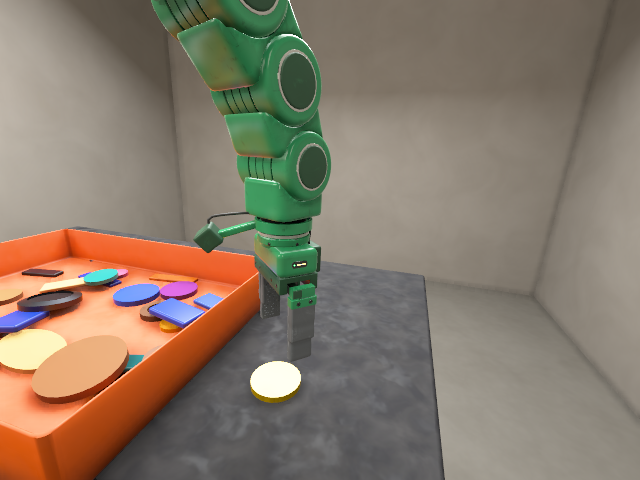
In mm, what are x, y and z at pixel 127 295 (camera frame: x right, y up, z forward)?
(-419, -121, 654)

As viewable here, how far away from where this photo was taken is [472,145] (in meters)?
2.318

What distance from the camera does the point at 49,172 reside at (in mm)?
2003

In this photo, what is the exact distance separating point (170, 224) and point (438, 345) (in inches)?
106.98

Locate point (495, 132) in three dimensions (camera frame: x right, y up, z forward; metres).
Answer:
(1.316, 0.806, 2.254)

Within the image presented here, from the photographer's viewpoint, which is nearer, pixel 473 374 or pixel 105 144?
pixel 473 374

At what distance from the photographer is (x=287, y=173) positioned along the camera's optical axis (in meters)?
0.297

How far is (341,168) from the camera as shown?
2.649m

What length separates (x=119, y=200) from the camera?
2.516 metres

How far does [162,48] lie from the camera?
2.748m

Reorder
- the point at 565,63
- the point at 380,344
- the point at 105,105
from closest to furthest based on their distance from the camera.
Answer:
the point at 380,344
the point at 565,63
the point at 105,105

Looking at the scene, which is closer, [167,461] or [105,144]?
[167,461]

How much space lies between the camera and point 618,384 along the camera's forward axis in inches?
57.76

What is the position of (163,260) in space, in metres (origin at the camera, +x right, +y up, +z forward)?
(-0.412, -0.054, 0.791)

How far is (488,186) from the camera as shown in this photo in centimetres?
236.1

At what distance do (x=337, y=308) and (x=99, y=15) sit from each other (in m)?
2.866

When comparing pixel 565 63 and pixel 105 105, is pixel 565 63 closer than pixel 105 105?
Yes

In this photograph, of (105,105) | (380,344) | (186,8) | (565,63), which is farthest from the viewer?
(105,105)

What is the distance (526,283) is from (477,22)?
6.585 feet

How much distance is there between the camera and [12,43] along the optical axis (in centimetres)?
174.7

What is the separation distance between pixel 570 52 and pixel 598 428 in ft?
7.352

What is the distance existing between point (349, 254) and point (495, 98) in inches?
65.82

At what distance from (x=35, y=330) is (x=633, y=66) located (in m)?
2.704
